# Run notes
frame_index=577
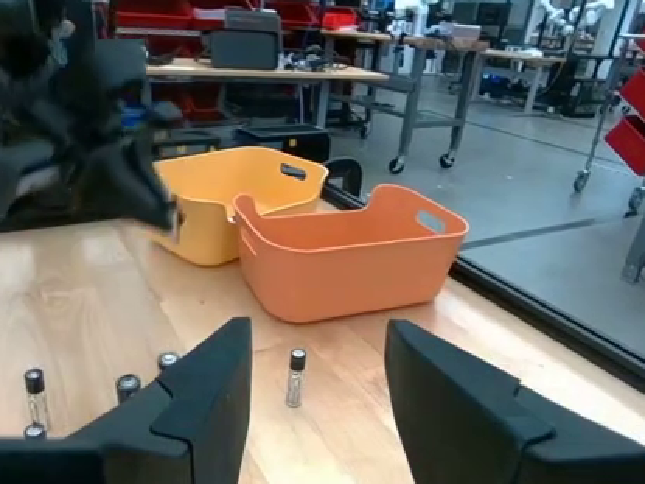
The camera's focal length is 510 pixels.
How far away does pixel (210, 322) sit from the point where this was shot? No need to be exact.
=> 428 mm
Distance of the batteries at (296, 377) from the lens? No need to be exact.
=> 339 mm
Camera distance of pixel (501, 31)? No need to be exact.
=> 5711 mm
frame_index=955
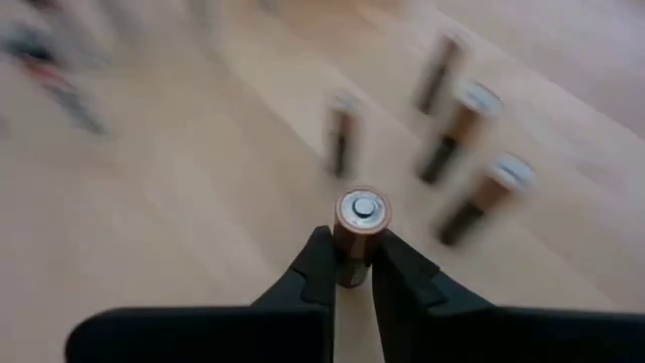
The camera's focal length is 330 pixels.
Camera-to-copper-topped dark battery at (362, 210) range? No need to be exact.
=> 85 mm
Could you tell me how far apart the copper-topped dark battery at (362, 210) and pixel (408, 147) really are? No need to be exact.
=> 87 mm
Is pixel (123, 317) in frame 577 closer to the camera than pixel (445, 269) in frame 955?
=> nope
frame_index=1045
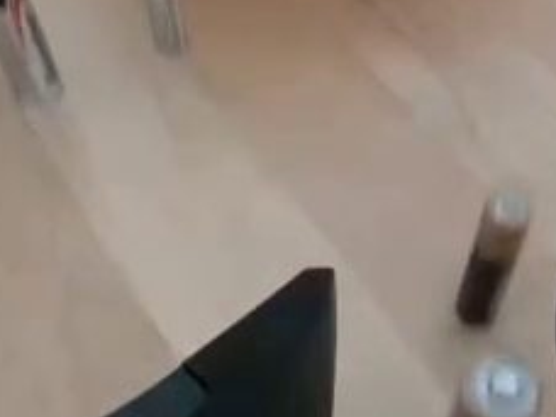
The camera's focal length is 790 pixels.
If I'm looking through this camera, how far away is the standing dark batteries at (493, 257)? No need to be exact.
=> 164 mm
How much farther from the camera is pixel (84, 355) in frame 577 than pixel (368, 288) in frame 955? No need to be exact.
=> 241 mm
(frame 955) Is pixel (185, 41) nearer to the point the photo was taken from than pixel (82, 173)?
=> nope
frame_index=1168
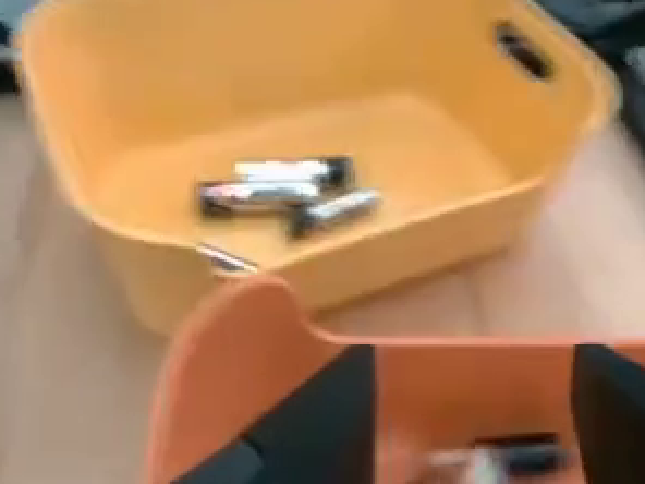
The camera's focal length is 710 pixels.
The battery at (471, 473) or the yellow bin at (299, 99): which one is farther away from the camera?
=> the yellow bin
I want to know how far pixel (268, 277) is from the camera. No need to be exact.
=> 196 mm
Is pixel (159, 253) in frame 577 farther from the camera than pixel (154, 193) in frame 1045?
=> yep
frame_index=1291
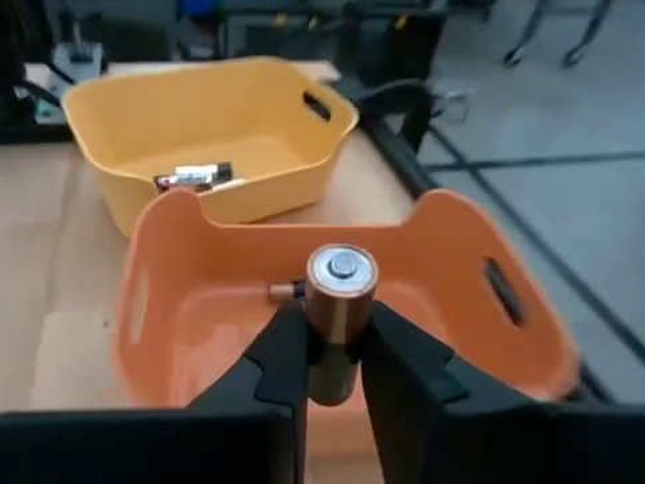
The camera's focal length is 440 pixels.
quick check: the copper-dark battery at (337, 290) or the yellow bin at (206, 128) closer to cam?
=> the copper-dark battery
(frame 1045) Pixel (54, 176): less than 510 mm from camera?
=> yep
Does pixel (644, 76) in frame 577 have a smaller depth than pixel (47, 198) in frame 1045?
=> nope
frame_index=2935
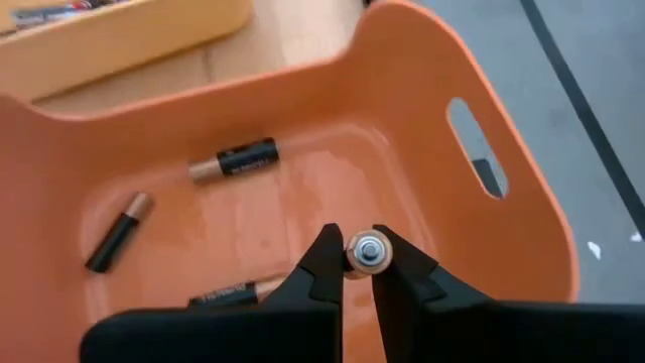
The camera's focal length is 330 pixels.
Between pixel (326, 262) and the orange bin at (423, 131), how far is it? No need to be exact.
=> 104 mm
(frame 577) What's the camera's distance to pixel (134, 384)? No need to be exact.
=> 281 mm
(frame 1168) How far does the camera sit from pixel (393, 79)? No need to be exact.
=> 366 mm
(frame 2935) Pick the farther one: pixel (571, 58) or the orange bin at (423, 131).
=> pixel (571, 58)
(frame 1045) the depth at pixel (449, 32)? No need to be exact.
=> 251 mm
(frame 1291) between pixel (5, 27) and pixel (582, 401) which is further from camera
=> pixel (5, 27)
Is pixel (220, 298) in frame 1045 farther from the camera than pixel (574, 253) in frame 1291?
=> nope
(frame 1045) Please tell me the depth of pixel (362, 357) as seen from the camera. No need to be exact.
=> 185 mm
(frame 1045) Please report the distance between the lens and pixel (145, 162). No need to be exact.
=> 223 mm
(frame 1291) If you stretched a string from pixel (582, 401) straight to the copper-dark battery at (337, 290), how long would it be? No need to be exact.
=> 240 mm
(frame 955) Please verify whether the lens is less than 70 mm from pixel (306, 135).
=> nope
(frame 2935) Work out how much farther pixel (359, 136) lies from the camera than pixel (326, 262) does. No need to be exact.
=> 111 mm
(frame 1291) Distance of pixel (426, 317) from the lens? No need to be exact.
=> 303 mm
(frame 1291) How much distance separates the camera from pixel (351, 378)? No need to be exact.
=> 103 mm
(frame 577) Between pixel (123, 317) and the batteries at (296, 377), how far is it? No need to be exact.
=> 172 mm
